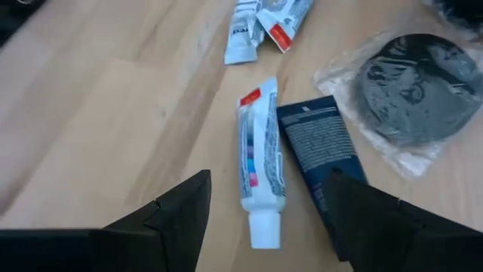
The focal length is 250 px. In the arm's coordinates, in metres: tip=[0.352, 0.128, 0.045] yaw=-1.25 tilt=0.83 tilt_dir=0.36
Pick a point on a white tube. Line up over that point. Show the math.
White tube: at (262, 184)
Where the gripper would land: (263, 195)
Error right in the image: about -0.001 m
Error up in the image: about 0.007 m
Image right, in the arm's axes = (cos(yaw), sin(yaw)) = (cos(-1.25), sin(-1.25)) = (0.315, -0.949)
Image up, in the arm's axes = (-sin(yaw), cos(yaw)) = (0.949, 0.315)
Move = error right * image right + error up * image up = -0.001 * (0.315, -0.949) + 0.007 * (0.949, 0.315) = (0.006, 0.003) m
New position = tip + move = (0.352, 0.128) + (0.006, 0.003) = (0.358, 0.131) m
Distance to move = sqrt(0.006^2 + 0.003^2) = 0.007 m
Lined up already (within 0.02 m)? 0.007 < 0.02, so yes
